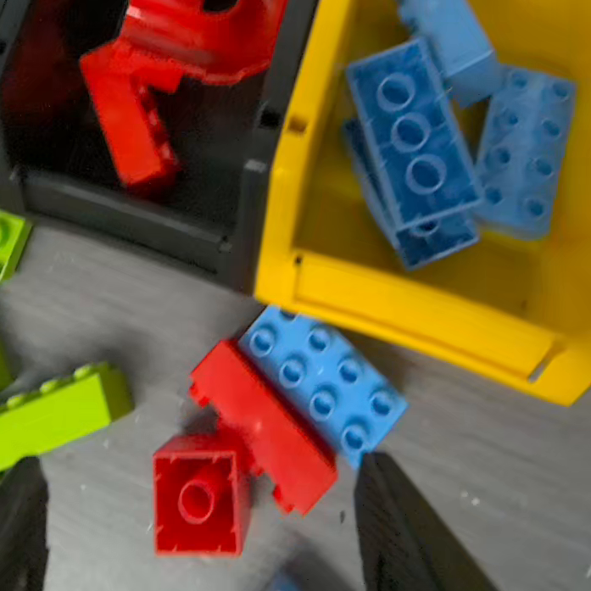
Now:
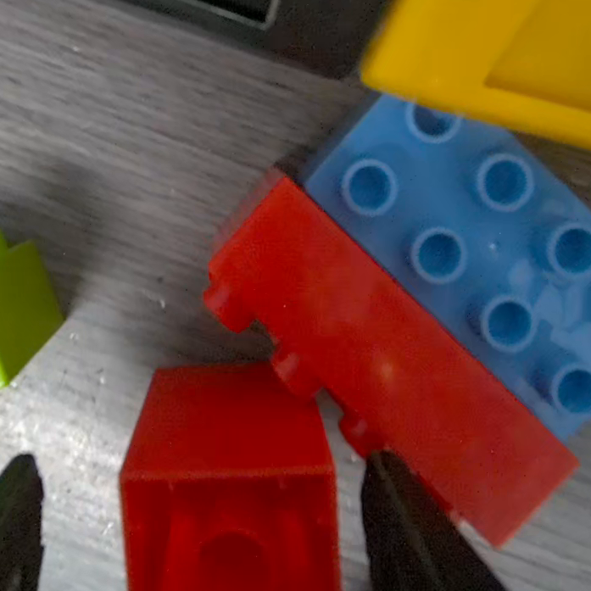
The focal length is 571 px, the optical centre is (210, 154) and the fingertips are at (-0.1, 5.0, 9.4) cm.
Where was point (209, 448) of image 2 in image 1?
[186, 451]
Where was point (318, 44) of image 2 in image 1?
[235, 284]
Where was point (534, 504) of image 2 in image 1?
[321, 494]
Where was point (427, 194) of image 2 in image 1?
[288, 345]
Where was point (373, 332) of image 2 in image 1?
[256, 405]
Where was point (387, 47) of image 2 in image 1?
[258, 285]
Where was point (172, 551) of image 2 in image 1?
[171, 491]
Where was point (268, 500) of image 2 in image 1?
[210, 470]
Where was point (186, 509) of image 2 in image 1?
[178, 472]
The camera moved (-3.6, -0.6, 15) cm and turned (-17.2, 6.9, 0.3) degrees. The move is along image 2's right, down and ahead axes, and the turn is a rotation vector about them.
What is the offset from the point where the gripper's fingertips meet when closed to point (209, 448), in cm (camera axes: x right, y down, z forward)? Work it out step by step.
Match in image 1: (186, 451)
Lens distortion: small, but non-square pixels can throw off triangulation
Estimated depth ~ 8.7 cm
Right of the camera ~ 0.0 cm
Down from the camera ~ 4.2 cm
From the fingertips = (right, down, depth) - fingertips = (0.0, 4.2, 8.7) - (-0.1, 5.0, 9.4) = (0.1, -0.8, -0.7) cm
Between the fingers? maybe
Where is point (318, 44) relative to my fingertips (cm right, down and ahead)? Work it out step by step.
Match in image 1: (235, 284)
Lens distortion: small
Corrected for the turn = (235, 284) rotated by (17.2, -6.9, -0.3) degrees = (166, 110)
Shift in x = 166 - 318 = -152 px
Pixels from centre = 166 - 210 = -44 px
Depth = (focal length * move right - pixels from centre * move ahead) / shift = (571 * (-3.6) - (-44) * 15) / (-152) = (-2055.6 - (-660)) / (-152) = -1395.6 / (-152) = 9.2 cm
Right of the camera = (x - centre x) * depth / focal length = (318 - 210) * 9.2 / 571 = 1.7 cm
Down from the camera = (y - centre y) * depth / focal length = (44 - 154) * 9.2 / 571 = -1.8 cm
From the fingertips = (right, down, depth) - fingertips = (1.7, -1.8, 9.2) - (-0.1, 5.0, 9.4) = (1.8, -6.8, -0.2) cm
Between the fingers? no
